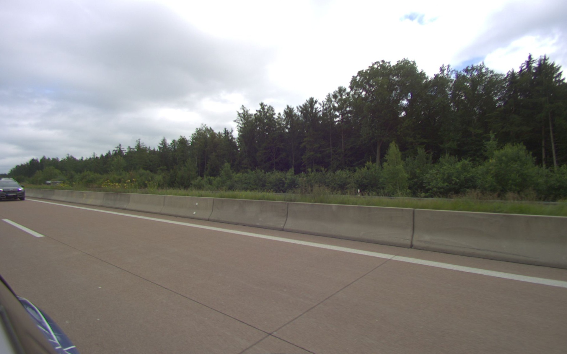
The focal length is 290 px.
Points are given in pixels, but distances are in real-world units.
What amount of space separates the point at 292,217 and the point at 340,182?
1644 inches

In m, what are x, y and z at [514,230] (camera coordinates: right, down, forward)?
(4.21, 0.95, 5.26)

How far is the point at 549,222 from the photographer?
16.4 ft

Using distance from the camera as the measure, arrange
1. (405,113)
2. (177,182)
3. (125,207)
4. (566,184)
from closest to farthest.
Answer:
(125,207)
(566,184)
(405,113)
(177,182)

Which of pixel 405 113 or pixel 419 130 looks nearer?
pixel 419 130

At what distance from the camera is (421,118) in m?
57.0

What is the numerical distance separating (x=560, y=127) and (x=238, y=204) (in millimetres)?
61583

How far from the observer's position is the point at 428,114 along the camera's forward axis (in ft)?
192

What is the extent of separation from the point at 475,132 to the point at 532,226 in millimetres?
61370

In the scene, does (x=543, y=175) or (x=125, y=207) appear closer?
(x=125, y=207)

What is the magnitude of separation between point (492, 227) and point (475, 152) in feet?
197

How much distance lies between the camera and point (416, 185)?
4216cm

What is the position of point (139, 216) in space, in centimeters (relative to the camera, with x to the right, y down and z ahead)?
(-591, 168, 1245)

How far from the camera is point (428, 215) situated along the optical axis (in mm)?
6171

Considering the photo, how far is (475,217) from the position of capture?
572 centimetres

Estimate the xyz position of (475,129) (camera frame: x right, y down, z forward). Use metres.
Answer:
(37.71, -8.63, 56.48)

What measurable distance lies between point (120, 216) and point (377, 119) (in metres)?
58.2

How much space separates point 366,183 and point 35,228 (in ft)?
135

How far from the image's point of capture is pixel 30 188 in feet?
101

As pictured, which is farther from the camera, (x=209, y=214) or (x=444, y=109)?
(x=444, y=109)

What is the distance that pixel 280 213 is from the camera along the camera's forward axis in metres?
8.74

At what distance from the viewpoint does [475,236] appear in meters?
5.63

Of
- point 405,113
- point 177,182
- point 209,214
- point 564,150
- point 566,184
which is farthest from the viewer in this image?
point 177,182
